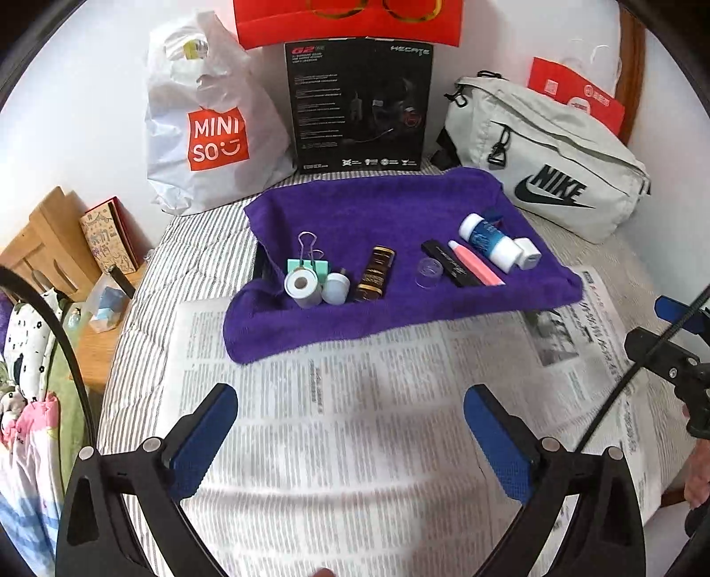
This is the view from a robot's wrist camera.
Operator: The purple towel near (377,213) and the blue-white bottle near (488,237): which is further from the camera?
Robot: The purple towel is the more distant one.
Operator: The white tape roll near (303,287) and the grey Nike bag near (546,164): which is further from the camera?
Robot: The grey Nike bag is the more distant one.
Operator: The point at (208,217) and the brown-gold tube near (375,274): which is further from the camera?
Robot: The point at (208,217) is the more distant one.
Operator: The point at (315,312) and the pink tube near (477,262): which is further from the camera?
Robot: The pink tube near (477,262) is the more distant one.
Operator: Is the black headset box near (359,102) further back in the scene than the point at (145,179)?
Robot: No.
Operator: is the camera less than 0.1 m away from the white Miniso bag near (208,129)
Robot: No.
